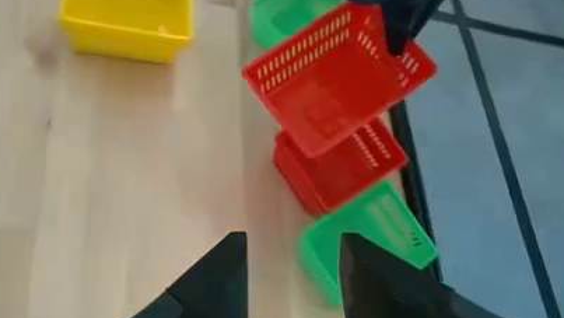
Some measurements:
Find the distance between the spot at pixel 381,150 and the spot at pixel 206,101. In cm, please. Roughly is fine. 25 centimetres
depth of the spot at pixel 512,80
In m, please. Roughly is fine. 2.48 metres
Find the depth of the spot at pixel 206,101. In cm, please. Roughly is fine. 61 centimetres
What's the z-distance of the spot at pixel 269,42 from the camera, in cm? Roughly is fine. 67 centimetres
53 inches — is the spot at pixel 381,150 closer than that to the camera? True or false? true
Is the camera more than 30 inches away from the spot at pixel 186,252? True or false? false
